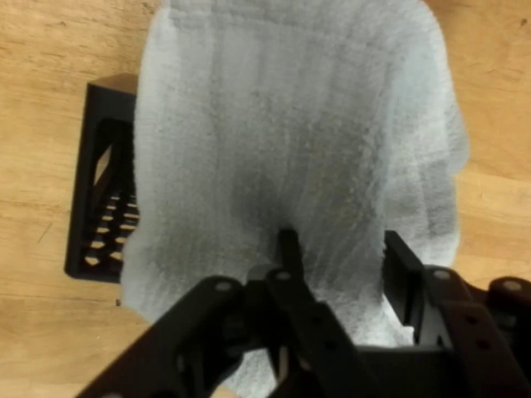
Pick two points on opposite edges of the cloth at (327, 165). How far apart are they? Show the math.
True span: about 12.4 cm
Edge pixels: (135, 149), (454, 177)
Apparent span = sqrt((454 - 135)^2 + (177 - 149)^2) = 320 px
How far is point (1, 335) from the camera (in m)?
0.306
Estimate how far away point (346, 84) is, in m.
0.131
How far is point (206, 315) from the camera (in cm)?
10.4
